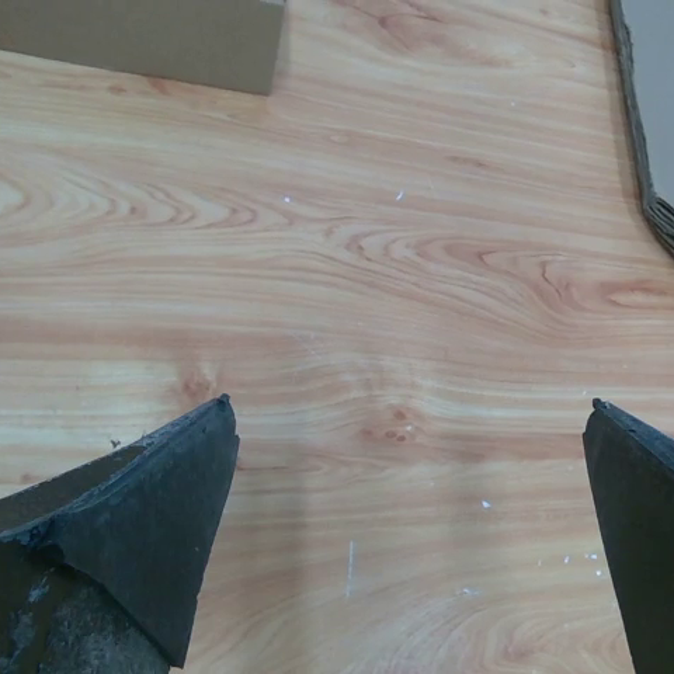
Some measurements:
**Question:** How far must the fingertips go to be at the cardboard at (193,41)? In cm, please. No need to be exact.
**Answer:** 25

